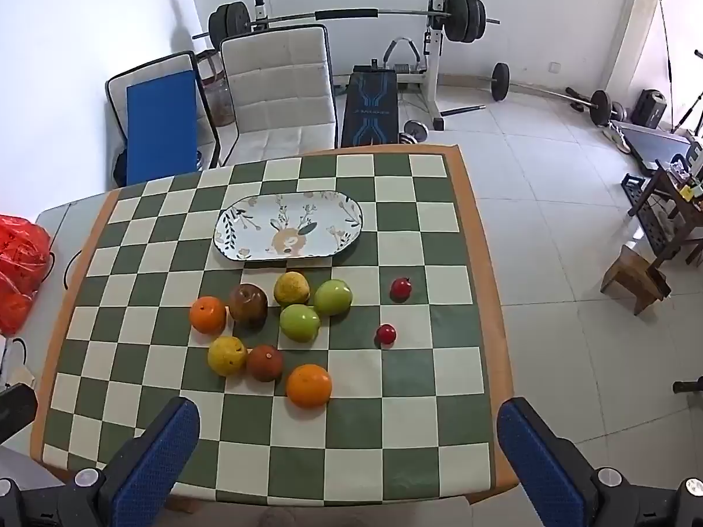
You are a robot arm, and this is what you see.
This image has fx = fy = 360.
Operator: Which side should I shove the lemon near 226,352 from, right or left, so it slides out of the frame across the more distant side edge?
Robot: left
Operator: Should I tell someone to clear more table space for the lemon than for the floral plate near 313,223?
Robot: no
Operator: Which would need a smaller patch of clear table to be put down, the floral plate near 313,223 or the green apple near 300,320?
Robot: the green apple
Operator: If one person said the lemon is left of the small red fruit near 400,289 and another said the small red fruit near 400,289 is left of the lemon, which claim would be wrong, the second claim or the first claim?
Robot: the second claim
